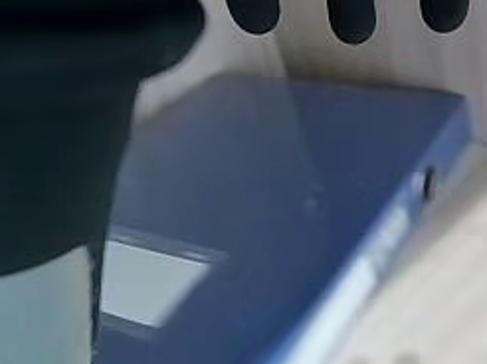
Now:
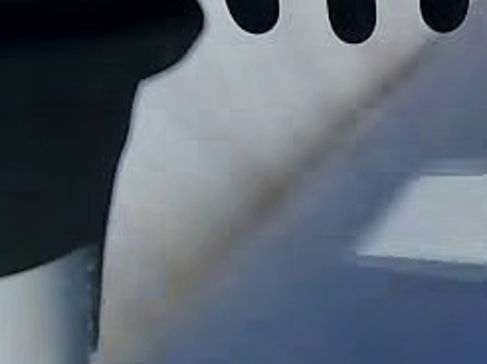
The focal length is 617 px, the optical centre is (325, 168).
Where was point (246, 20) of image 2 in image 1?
on the gripper
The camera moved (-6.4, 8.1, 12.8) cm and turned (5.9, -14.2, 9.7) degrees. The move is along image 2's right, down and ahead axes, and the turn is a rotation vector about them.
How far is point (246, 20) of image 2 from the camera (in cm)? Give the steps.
Match in image 1: it moves with the camera, so can't triangulate
Estimated depth ≈ 17.0 cm
